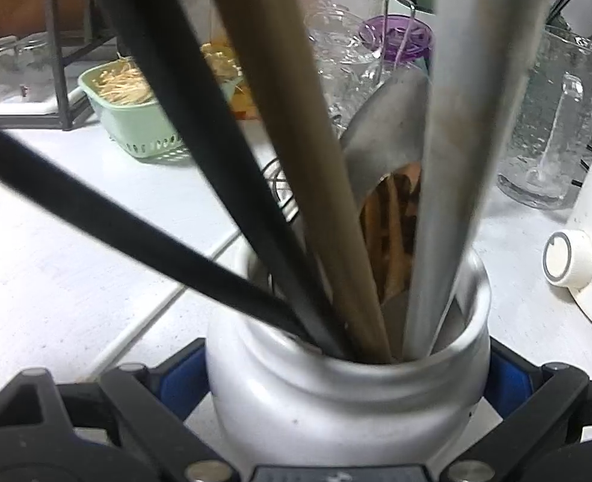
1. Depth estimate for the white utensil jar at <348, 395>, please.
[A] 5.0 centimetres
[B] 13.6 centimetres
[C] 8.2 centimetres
C
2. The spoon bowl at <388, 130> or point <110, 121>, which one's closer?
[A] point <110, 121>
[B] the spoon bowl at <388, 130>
B
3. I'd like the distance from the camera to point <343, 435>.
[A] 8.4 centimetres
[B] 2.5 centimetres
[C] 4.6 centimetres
A
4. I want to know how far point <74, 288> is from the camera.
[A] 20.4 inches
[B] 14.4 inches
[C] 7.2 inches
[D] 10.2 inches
D
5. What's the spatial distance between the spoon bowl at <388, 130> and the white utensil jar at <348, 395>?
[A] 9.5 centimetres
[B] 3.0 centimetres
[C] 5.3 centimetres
C
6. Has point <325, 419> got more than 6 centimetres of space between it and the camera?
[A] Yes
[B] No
A
